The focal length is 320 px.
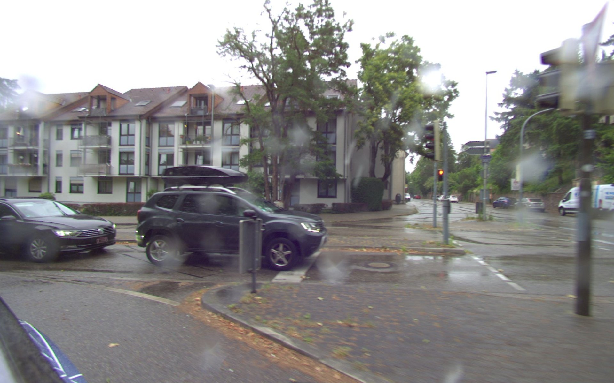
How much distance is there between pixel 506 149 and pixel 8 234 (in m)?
54.9

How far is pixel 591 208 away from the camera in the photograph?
23856 mm

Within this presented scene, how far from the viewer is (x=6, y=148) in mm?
33644

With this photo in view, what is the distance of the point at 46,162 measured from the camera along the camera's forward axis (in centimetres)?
3360

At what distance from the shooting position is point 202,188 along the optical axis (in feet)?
22.9

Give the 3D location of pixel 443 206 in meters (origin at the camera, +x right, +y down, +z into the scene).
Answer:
(3.94, 0.44, 8.89)

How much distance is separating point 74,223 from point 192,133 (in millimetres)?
25000

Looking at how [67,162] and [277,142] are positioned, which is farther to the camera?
[67,162]

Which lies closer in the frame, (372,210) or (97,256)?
(97,256)

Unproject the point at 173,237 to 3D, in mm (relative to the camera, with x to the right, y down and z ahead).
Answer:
(-2739, 982, 6764)

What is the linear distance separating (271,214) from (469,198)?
7081 cm

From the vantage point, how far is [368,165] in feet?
107

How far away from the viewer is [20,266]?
703 centimetres

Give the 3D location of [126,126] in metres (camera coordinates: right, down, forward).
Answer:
(-17.95, -6.39, 32.60)

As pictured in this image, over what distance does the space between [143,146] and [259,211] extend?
27788 mm

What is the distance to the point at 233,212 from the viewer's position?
746 centimetres

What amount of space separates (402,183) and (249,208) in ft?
146

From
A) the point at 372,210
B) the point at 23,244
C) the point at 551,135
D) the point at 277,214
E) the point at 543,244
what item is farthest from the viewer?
the point at 551,135

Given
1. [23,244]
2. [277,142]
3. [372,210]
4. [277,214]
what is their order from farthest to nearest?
[372,210], [277,142], [23,244], [277,214]

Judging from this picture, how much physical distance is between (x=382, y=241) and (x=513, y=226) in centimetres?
974

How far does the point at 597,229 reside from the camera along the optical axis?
905 inches

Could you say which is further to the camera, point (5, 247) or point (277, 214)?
point (5, 247)

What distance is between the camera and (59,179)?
109ft
